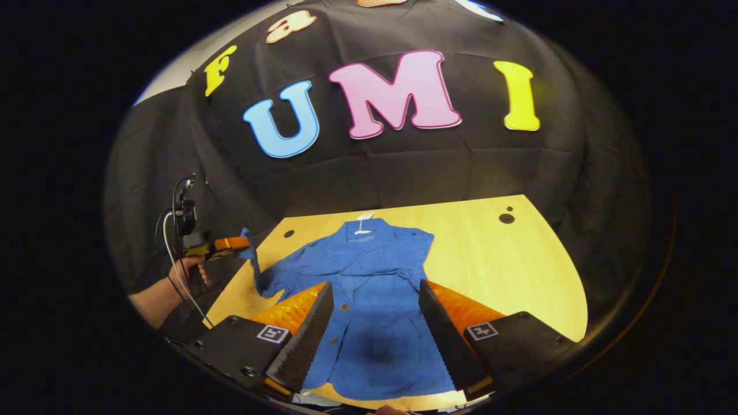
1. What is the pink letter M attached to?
the black curtain
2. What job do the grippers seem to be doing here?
They seem to be folding a piece of clothing.
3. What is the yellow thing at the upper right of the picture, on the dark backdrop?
It is a yellow letter I.
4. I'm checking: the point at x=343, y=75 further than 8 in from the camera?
Yes.
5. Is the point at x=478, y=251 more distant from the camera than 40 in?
No.
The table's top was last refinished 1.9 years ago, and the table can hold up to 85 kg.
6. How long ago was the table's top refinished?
1.9 years ago
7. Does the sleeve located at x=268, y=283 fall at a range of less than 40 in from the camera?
Yes.
